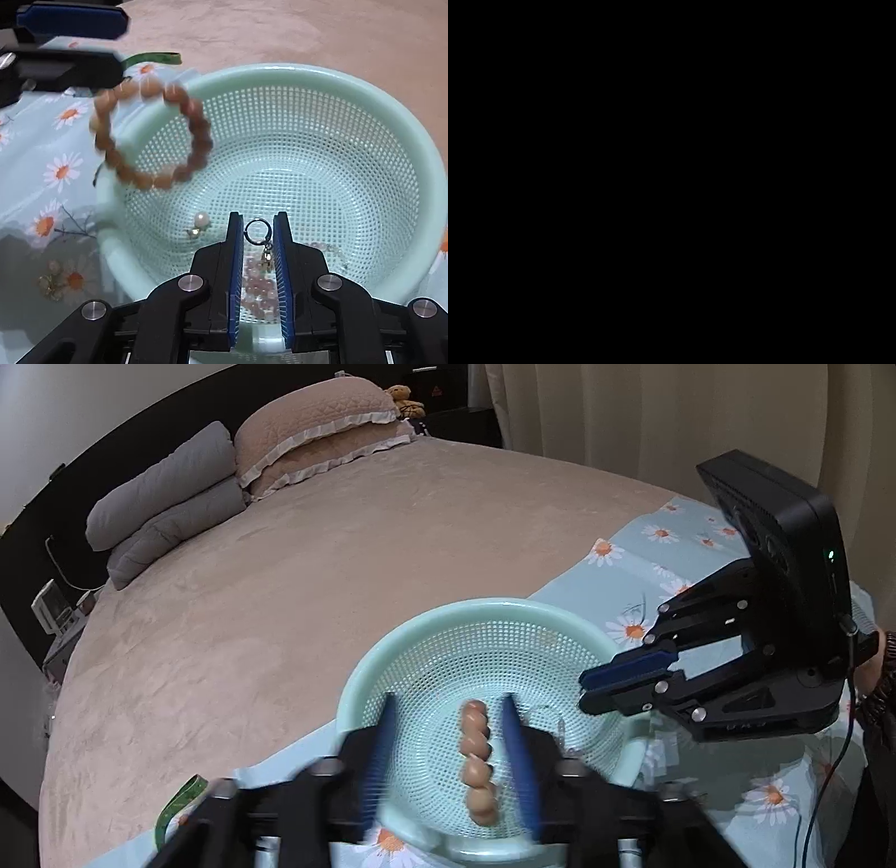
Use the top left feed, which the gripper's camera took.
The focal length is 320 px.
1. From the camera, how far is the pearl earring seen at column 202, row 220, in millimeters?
The pearl earring seen at column 202, row 220 sits about 244mm away.
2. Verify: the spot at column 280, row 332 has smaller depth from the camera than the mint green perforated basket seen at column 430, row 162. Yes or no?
yes
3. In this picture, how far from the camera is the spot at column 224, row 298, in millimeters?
Close to 80mm.
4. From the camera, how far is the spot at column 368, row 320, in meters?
Looks like 0.065m.
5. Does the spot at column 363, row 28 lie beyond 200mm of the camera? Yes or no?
yes
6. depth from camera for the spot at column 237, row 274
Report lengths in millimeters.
89mm.
